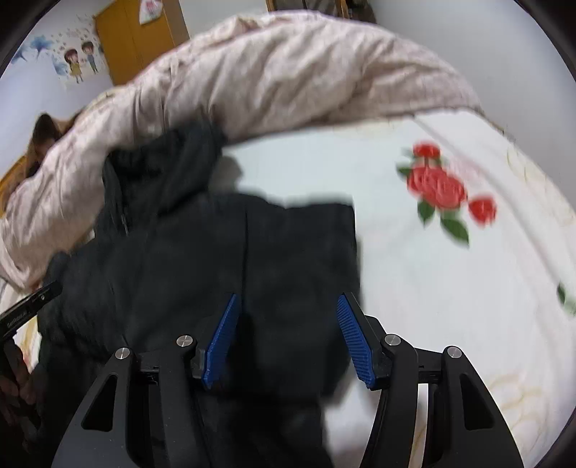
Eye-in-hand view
Say the depth of pixel 205,130. Use centimetres. Answer: Depth: 27.7 centimeters.
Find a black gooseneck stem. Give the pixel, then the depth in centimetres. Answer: I don't see a black gooseneck stem.
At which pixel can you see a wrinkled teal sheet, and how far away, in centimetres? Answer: I don't see a wrinkled teal sheet.
Which of pixel 270,346 and pixel 399,264 is at the front, depth-wise? Answer: Pixel 270,346 is closer to the camera.
Could you estimate how far the rose-print sheet at pixel 432,274 is from the camera, in centimetres? Answer: Somewhere near 17.7 centimeters.
